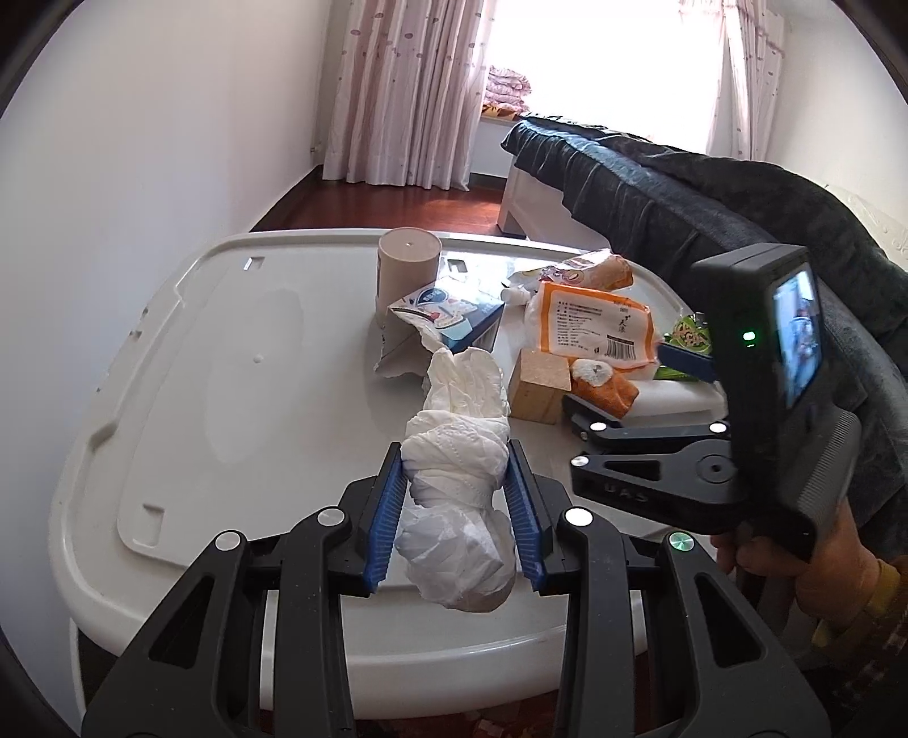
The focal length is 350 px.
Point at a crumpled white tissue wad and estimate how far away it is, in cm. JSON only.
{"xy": [454, 483], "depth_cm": 9.9}
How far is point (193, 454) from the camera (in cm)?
16.4
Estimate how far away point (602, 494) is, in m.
0.125
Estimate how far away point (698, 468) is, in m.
0.104
